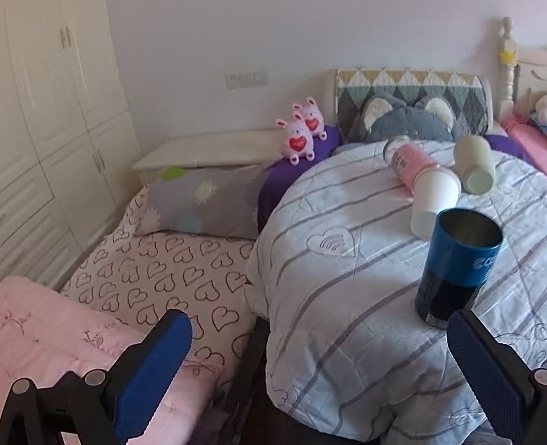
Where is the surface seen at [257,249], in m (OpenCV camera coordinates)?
(-0.027, 0.046, 0.530)

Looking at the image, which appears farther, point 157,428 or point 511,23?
point 511,23

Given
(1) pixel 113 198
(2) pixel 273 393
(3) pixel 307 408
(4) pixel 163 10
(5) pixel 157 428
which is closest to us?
(3) pixel 307 408

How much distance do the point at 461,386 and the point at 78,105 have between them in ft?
6.80

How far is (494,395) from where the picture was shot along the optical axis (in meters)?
0.06

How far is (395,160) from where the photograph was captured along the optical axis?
497 mm

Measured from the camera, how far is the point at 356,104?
1.21 meters

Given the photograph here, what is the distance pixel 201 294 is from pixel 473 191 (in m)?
0.83

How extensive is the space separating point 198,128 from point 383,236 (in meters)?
1.66

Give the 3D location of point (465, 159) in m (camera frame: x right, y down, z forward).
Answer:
(0.323, -0.109, 0.444)

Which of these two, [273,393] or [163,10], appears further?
[163,10]

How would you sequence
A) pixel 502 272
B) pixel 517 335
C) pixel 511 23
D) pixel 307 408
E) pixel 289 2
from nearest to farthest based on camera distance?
pixel 517 335, pixel 502 272, pixel 307 408, pixel 511 23, pixel 289 2

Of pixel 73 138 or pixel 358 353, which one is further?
pixel 73 138

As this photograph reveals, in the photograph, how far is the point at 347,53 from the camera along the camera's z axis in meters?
1.28

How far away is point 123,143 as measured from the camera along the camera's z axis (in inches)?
74.84

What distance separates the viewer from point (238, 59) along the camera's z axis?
1484mm

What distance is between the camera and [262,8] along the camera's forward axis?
1282 millimetres

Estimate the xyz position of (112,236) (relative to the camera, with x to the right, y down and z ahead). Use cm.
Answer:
(-78.5, 6.5, 135.9)

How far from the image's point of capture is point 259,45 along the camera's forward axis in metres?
1.41

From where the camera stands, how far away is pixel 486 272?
0.22 meters

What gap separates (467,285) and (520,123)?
4.480 ft

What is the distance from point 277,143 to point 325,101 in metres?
0.33

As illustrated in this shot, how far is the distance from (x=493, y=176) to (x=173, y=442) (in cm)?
75.7
